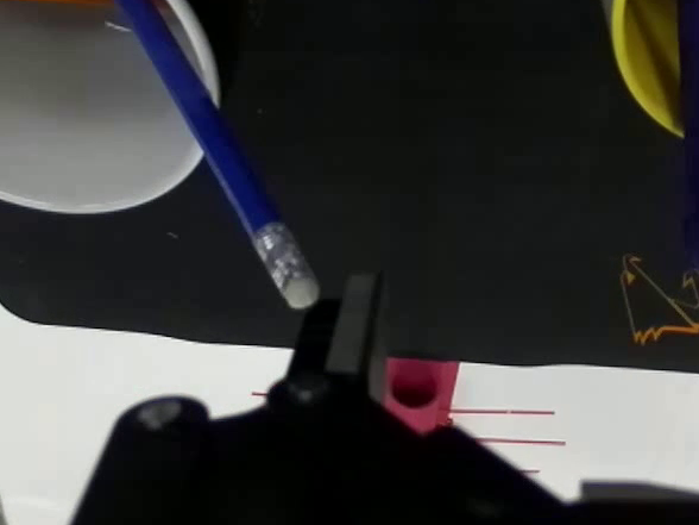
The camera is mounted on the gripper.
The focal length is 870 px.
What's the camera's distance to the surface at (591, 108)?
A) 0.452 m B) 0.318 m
B
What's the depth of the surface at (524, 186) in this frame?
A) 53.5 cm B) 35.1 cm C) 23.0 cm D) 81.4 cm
B
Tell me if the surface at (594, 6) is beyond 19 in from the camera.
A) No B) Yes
A
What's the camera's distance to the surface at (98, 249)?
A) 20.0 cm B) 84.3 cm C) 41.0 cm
C
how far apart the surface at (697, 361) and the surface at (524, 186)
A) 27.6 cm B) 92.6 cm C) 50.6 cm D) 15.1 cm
D
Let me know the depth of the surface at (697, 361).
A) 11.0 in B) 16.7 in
B
